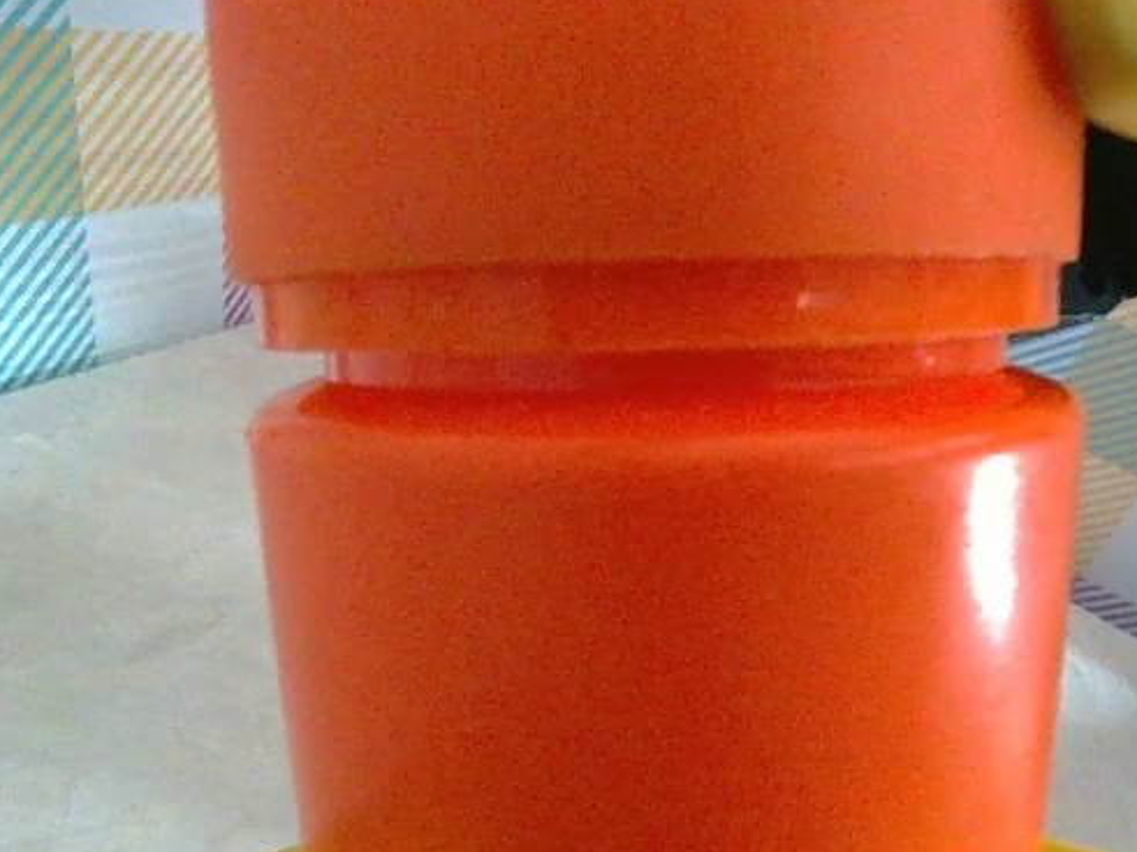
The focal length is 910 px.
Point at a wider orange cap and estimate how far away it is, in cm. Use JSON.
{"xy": [420, 119], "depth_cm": 4.5}
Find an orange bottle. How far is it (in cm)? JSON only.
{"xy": [668, 496], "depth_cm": 4.6}
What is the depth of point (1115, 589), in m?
0.679
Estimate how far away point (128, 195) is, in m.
0.483
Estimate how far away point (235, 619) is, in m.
0.388
